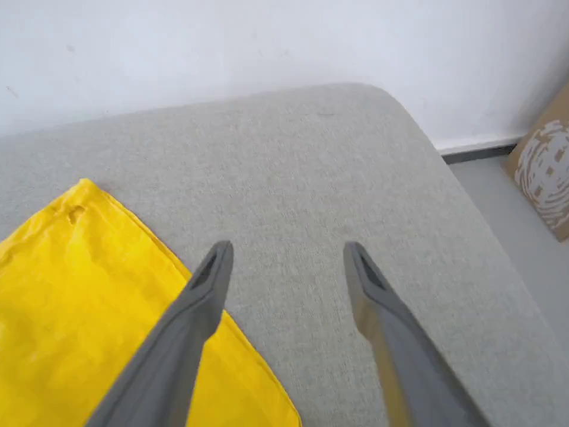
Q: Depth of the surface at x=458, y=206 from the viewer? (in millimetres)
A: 289 millimetres
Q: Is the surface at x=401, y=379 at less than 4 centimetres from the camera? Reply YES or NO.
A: NO
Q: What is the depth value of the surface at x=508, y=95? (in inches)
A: 24.8 inches
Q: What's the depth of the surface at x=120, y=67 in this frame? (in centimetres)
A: 47.4 centimetres
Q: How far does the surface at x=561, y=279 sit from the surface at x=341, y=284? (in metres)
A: 0.650 metres
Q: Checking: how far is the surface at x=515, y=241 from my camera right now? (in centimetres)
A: 63.9 centimetres
